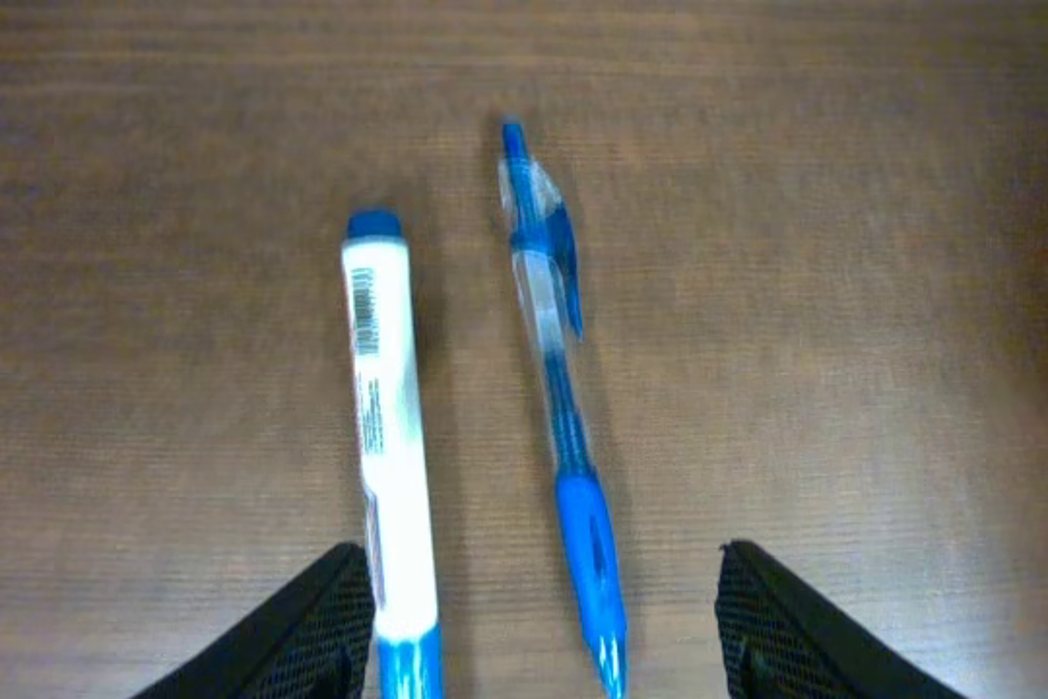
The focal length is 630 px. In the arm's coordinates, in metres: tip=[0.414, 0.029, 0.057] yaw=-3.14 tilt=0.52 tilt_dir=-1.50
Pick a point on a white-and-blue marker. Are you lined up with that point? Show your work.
White-and-blue marker: at (371, 251)
Spot straight below the gripper: (556, 506)
Error right in the picture ≈ -0.044 m
Error up in the picture ≈ 0.060 m
Picture right, in the arm's axes = (cos(yaw), sin(yaw)) = (cos(-3.14), sin(-3.14)) = (-1.000, -0.002)
Picture up, in the arm's axes = (-sin(yaw), cos(yaw)) = (0.002, -1.000)
Move = error right × picture right + error up × picture up = -0.044 × (-1.000, -0.002) + 0.060 × (0.002, -1.000) = (0.044, -0.060) m
Goal = tip + move = (0.414, 0.029) + (0.044, -0.060) = (0.458, -0.031) m
Length of the move = √(0.044² + (-0.060)²) = 0.074 m
Lined up (within 0.02 m)? 0.074 ≥ 0.02, so no
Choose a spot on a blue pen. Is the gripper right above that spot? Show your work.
Blue pen: at (544, 249)
Spot straight below the gripper: (556, 506)
Error right in the picture ≈ -0.004 m
Error up in the picture ≈ 0.062 m
Picture right, in the arm's axes = (cos(yaw), sin(yaw)) = (cos(-3.14), sin(-3.14)) = (-1.000, -0.002)
Picture up, in the arm's axes = (-sin(yaw), cos(yaw)) = (0.002, -1.000)
Move = error right × picture right + error up × picture up = -0.004 × (-1.000, -0.002) + 0.062 × (0.002, -1.000) = (0.004, -0.062) m
Goal = tip + move = (0.414, 0.029) + (0.004, -0.062) = (0.418, -0.033) m
Length of the move = √(0.004² + (-0.062)²) = 0.062 m
Lined up (within 0.02 m)? 0.062 ≥ 0.02, so no
